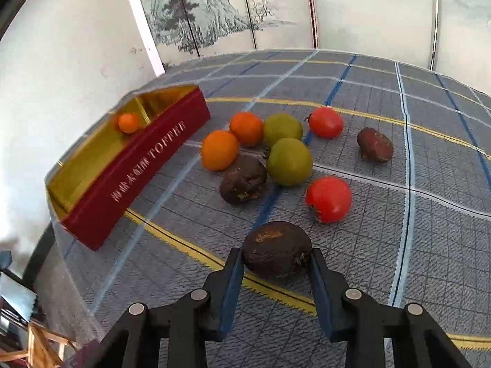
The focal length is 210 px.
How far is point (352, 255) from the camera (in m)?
0.127
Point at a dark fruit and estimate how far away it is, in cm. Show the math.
Pixel: (275, 251)
Endpoints: (242, 250), (310, 250)
Size in pixels = 310 - 242 = 68 px
Physical size ~ 3.7 cm
Distance from the camera = focal length * physical size / size in pixels = 210 * 3.7 / 68 = 11.4 cm
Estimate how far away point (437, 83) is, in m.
0.298
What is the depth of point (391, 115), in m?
0.222
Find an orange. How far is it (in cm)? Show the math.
Pixel: (220, 146)
Endpoints: (200, 150), (238, 150)
Size in pixels = 238 - 200 = 38 px
Physical size ~ 3.4 cm
Distance from the camera = focal length * physical size / size in pixels = 210 * 3.4 / 38 = 18.8 cm
